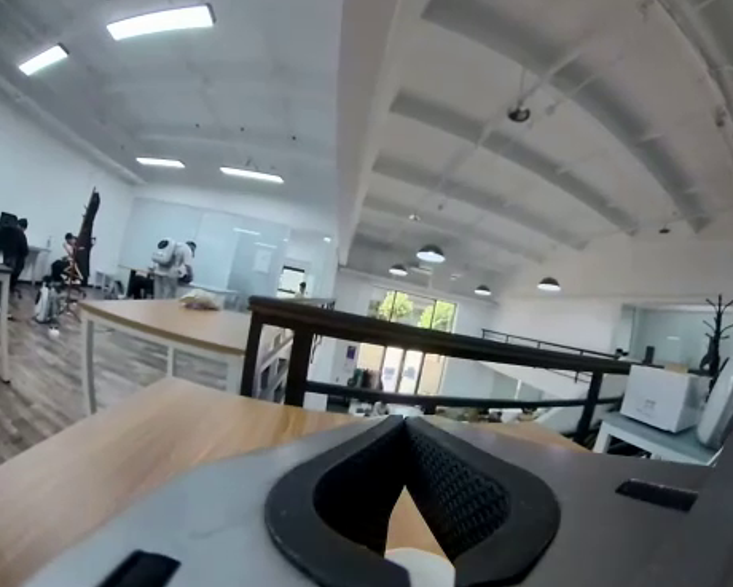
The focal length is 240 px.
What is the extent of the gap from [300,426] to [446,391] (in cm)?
696.6

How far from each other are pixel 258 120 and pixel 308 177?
1.75 meters

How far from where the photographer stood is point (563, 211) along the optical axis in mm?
3836

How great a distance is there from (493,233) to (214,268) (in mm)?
6551

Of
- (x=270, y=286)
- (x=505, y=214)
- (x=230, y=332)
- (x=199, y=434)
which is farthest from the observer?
(x=270, y=286)

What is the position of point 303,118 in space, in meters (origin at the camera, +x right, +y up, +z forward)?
(-1.073, 2.803, 3.404)

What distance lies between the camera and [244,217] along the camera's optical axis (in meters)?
5.07

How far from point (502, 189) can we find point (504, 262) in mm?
2977

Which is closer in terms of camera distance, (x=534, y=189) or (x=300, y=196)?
(x=534, y=189)

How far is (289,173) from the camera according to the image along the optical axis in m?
5.13

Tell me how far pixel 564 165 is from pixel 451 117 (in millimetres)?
1927

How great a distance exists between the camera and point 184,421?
384 mm

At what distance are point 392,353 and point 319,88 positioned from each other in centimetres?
682.2

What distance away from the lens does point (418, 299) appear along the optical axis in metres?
6.66

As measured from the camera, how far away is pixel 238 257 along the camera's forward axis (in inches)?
195.57

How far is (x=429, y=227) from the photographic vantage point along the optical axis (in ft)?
20.02

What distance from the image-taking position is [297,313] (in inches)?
26.39

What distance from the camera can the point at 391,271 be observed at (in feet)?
21.81

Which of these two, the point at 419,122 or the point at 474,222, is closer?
the point at 419,122

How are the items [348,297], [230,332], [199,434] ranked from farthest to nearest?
[348,297] → [230,332] → [199,434]

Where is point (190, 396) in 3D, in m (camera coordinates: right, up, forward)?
(-0.420, -0.237, 0.487)

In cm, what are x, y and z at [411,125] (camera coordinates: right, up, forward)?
(61.1, 249.1, 310.1)
